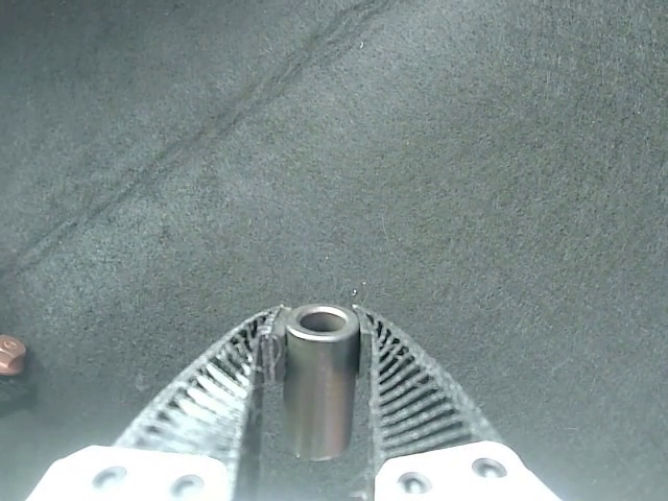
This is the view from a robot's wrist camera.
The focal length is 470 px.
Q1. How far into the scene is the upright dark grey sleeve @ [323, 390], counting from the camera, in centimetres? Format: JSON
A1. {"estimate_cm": 12.1}

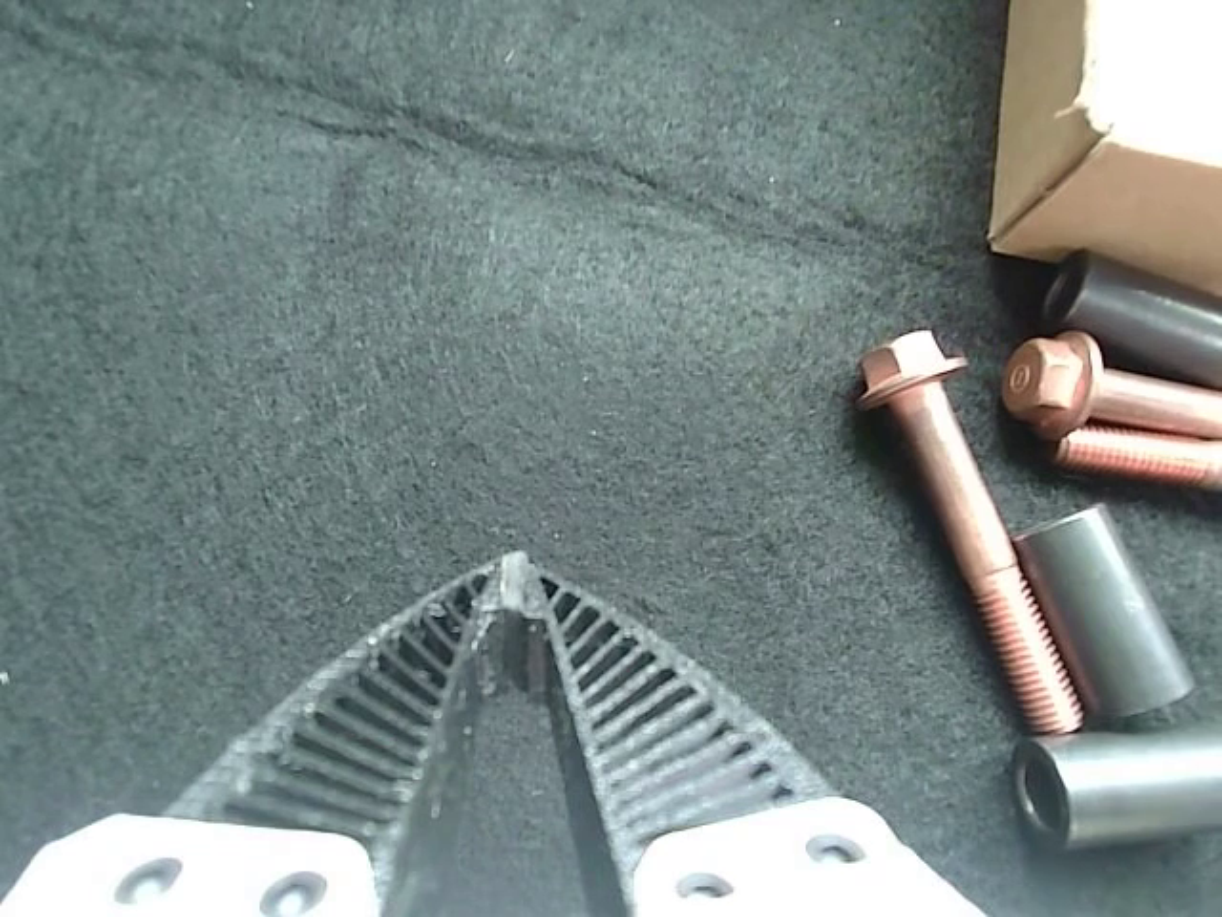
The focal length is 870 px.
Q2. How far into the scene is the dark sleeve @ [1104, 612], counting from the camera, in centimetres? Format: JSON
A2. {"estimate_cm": 15.0}

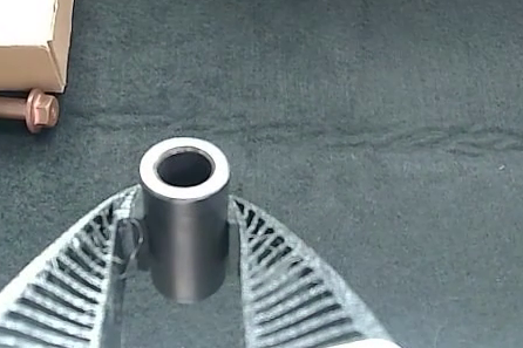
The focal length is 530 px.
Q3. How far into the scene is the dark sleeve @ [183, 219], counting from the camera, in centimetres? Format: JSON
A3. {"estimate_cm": 11.1}

